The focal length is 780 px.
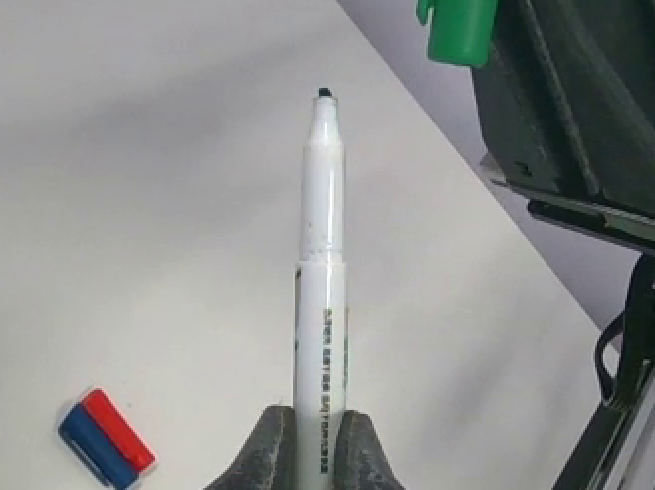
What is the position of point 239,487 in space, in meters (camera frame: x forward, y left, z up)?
(0.103, 0.012, -0.033)

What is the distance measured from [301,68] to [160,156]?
18.1 centimetres

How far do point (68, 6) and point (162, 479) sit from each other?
291 millimetres

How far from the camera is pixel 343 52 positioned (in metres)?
0.653

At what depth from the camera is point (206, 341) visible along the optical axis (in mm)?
401

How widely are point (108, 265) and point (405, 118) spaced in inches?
13.23

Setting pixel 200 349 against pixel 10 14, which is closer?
pixel 200 349

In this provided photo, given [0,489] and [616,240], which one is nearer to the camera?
[616,240]

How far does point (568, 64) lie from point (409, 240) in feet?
1.345

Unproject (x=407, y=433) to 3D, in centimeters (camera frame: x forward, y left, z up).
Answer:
(45.0, -4.7, -11.1)

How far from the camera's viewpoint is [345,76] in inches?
24.99

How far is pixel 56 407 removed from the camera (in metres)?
0.331

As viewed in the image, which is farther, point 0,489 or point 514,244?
point 514,244

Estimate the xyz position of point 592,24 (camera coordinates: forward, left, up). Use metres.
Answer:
(0.152, -0.051, 0.042)

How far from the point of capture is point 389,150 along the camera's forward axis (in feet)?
2.016

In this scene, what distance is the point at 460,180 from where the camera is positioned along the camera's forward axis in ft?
2.161

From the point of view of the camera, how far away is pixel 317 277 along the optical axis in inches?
5.45

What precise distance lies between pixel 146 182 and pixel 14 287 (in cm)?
10.8

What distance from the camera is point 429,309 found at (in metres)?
0.531

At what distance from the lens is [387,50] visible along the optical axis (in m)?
0.722

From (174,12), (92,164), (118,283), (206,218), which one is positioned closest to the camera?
(118,283)

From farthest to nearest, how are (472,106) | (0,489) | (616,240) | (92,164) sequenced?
(472,106), (92,164), (0,489), (616,240)

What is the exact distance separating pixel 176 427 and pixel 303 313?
0.801ft
